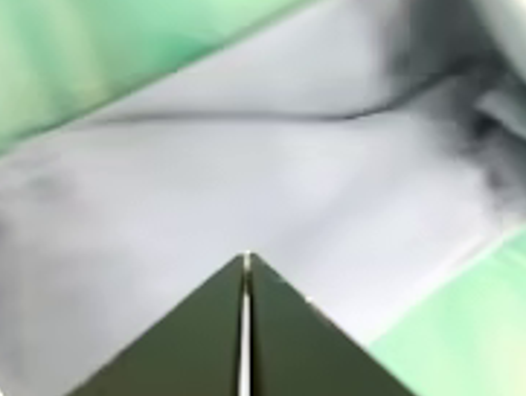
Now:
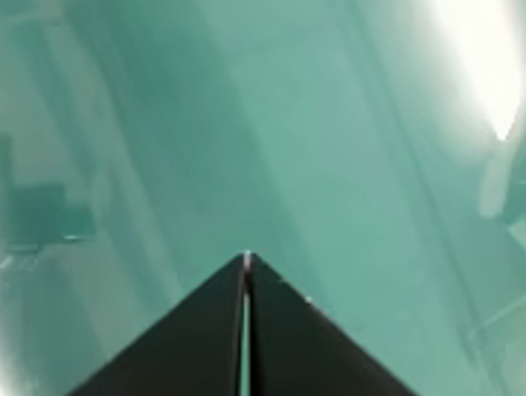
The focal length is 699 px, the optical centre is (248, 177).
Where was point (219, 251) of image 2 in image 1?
hidden
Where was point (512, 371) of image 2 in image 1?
out of view
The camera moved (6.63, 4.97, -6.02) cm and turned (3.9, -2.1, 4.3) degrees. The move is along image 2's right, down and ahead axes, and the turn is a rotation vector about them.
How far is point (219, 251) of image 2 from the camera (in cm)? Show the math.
In image 1: hidden, so can't triangulate
Depth by eye ≈ 40.9 cm
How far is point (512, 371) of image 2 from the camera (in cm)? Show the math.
In image 1: out of view, so can't triangulate
Depth by eye ≈ 50.6 cm
